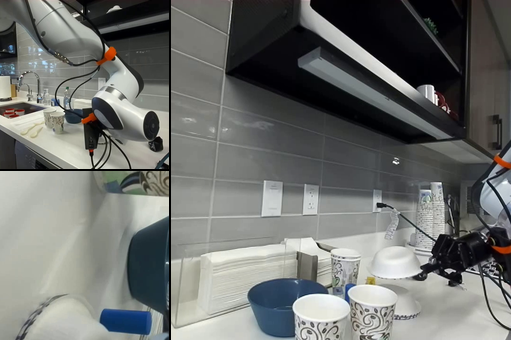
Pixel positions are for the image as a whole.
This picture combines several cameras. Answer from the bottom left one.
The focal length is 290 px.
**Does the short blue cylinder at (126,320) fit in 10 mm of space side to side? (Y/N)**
N

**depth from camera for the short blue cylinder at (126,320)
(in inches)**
13.8 in

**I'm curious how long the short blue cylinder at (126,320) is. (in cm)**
6.5 cm

